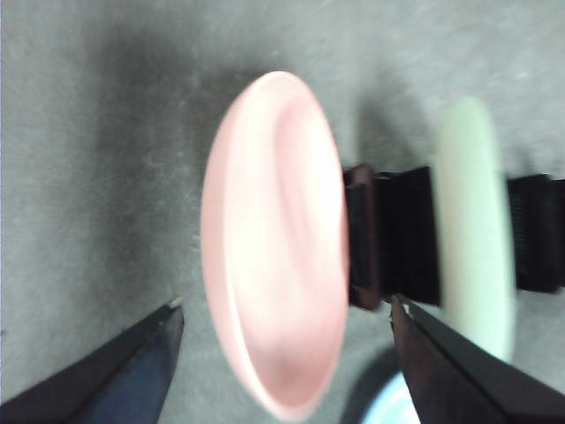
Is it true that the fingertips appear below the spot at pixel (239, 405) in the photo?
No.
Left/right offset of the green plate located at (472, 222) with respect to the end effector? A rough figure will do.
Right by 10 centimeters.
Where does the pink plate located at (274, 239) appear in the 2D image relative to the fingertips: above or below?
In the 2D image, the pink plate located at (274, 239) is above the fingertips.
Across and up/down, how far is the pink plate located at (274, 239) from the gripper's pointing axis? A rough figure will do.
It's 1 centimeter to the left and 4 centimeters down in the gripper's frame.
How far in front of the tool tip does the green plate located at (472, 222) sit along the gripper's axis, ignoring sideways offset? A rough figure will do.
9 centimeters.
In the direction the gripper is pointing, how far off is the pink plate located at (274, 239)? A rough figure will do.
14 centimeters.
